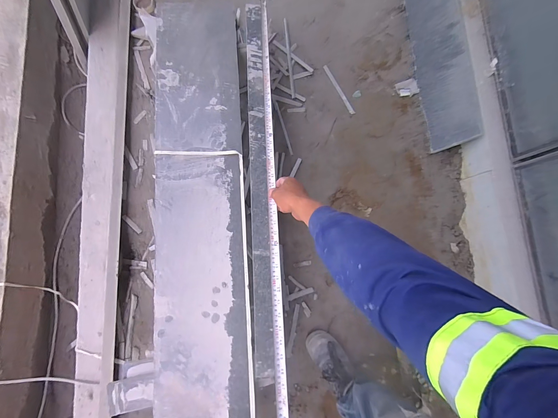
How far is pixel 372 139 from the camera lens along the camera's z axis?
114.0cm

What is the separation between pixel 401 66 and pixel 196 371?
4.728 feet

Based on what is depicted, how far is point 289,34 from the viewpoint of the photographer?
3.921 ft

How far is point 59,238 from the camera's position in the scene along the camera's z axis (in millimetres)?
1198

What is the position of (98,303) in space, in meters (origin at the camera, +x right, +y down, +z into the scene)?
(-0.655, 0.345, 0.966)

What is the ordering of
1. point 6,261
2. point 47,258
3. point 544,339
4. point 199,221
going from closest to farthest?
point 544,339 < point 199,221 < point 6,261 < point 47,258

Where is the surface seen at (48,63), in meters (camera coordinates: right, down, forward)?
(-1.067, -0.671, 1.228)

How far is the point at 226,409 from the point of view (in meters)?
0.73

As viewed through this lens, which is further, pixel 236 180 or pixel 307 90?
pixel 307 90

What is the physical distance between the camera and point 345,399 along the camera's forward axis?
33.04 inches

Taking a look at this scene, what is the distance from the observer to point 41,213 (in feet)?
3.76

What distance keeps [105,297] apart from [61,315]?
1.436 ft

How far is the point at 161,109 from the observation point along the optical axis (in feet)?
2.83

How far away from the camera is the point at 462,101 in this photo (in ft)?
3.45

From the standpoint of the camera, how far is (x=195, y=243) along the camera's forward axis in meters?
0.81

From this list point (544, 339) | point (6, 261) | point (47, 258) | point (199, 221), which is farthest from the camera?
point (47, 258)

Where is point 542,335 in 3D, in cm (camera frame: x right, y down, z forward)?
(19.4, 9.4, 19.6)

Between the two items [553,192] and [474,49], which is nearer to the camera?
[553,192]

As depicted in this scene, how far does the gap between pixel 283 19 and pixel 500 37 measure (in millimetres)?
866

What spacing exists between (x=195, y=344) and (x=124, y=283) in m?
0.46

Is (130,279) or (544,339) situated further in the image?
(130,279)

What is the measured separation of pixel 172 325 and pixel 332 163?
82.8cm

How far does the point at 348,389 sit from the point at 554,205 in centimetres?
88.2
